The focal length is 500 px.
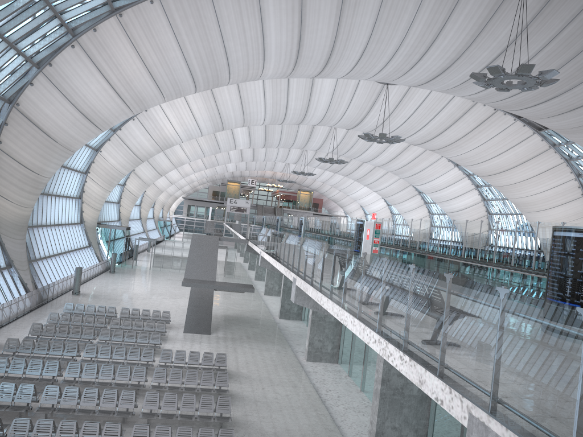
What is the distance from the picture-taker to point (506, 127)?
46.6 metres

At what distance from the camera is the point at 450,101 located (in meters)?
44.9

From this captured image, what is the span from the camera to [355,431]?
53.7 feet

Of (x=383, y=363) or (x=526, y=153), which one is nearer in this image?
(x=383, y=363)

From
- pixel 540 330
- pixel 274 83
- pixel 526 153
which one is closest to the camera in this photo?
pixel 540 330

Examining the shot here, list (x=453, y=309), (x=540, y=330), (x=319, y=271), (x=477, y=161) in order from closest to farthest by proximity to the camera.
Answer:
(x=540, y=330) < (x=453, y=309) < (x=319, y=271) < (x=477, y=161)

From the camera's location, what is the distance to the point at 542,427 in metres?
3.55

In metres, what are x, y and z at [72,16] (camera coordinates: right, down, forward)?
(-9.48, -8.72, 21.81)

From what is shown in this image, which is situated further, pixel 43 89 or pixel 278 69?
pixel 278 69

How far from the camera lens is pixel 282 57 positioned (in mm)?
29478

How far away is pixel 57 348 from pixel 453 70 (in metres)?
26.8

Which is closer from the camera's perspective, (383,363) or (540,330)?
(540,330)

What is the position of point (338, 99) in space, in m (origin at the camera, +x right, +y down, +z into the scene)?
(4.25, -10.73, 45.66)

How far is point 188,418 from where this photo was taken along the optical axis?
14.7 metres

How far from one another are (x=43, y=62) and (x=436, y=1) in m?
19.7

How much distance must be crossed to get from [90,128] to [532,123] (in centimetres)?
3727

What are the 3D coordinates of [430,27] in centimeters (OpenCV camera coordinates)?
(762, -1046, 2764)

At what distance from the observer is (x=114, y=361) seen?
754 inches

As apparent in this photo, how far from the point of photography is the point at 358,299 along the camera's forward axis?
8077 millimetres

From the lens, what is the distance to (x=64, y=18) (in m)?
21.8

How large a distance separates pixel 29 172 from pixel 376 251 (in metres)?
20.2

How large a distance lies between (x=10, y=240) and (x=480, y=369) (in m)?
29.6

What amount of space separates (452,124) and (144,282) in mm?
31489
